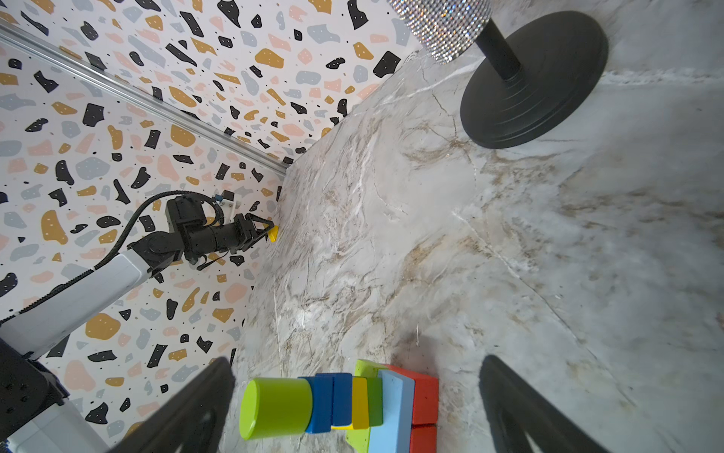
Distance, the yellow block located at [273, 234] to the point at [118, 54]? About 51.9 cm apart.
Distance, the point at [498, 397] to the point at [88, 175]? About 91.1 cm apart.
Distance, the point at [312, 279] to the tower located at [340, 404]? About 29.0 cm apart.
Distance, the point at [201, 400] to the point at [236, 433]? About 59.6 cm apart.
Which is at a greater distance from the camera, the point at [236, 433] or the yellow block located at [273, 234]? The yellow block located at [273, 234], it's more distant.
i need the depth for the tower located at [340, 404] It's about 17.5 cm away.
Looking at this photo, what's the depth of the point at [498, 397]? 8.3 cm or so.
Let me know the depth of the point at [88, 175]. That's 62.9 cm.
